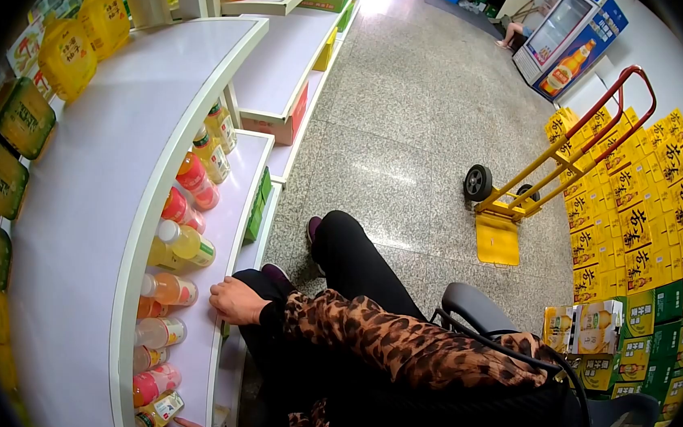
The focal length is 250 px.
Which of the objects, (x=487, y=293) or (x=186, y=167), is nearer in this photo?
(x=186, y=167)

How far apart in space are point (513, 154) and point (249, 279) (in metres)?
1.862

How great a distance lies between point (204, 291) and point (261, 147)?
0.397 metres

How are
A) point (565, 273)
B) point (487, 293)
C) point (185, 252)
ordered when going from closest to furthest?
point (185, 252)
point (487, 293)
point (565, 273)

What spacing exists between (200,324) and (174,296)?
0.133 m

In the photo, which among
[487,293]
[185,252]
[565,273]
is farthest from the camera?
[565,273]

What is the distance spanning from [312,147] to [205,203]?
2.385 ft

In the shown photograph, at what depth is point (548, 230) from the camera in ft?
4.374

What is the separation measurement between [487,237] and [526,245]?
39.0 cm

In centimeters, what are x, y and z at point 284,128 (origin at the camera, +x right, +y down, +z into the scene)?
(-23.7, -35.4, 98.2)

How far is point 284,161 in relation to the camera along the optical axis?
3.412 feet

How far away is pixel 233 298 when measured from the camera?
0.417m

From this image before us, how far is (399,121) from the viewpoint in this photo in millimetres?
1335

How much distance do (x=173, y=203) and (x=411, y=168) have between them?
1.095 meters

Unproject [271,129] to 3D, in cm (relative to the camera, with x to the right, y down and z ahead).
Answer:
(-29.2, -35.1, 97.2)

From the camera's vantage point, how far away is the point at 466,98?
158.4 cm

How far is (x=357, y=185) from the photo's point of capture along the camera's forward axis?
1136mm

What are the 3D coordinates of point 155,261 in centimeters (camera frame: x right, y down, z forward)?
(-37.1, 9.1, 38.9)

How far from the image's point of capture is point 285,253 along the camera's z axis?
3.200ft

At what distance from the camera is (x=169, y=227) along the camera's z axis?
0.340 metres

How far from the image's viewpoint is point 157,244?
381 millimetres

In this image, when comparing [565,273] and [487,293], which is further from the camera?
[565,273]

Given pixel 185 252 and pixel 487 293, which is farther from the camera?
pixel 487 293
